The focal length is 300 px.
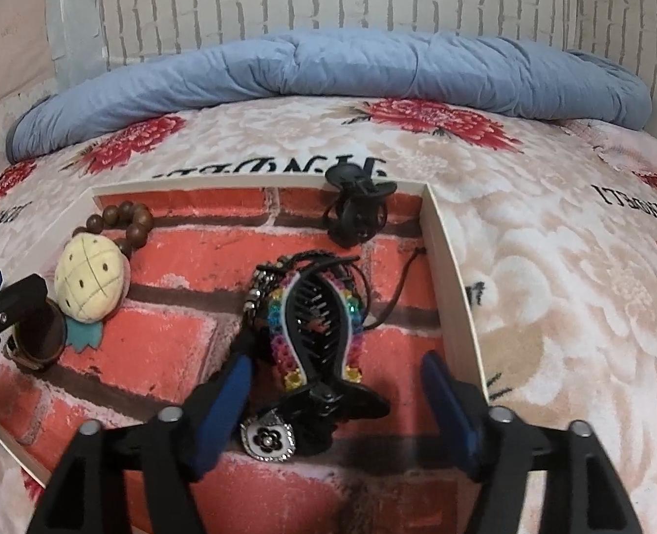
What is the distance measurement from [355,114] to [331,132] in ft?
0.382

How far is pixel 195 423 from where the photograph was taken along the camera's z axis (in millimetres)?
70

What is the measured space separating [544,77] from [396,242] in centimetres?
64.3

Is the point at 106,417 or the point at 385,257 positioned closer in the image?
the point at 106,417

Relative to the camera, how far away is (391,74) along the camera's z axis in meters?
0.499

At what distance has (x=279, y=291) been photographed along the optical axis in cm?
13.0

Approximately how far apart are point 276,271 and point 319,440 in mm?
90

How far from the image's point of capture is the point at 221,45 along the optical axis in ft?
1.712

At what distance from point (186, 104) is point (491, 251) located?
25.35 inches

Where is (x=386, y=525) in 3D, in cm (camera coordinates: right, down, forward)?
(2.3, 10.3, 8.6)

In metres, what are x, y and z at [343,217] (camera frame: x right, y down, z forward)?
(0.009, -0.031, 0.189)

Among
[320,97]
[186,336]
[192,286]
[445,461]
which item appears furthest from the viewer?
[320,97]

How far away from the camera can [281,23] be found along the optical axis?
0.738 m

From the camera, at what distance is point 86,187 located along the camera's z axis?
31.9cm

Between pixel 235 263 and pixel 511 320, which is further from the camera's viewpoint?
pixel 235 263

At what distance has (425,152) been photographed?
1.035 feet

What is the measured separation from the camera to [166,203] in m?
0.241

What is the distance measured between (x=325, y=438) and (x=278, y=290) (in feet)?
0.217

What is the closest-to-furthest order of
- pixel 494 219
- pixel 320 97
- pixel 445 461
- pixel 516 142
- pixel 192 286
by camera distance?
pixel 445 461 → pixel 192 286 → pixel 494 219 → pixel 516 142 → pixel 320 97

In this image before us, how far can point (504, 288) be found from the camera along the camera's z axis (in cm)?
17.3

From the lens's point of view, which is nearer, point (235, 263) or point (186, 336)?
point (186, 336)

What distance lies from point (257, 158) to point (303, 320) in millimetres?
246

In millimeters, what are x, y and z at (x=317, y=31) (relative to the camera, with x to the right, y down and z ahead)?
(-31, -573, 568)
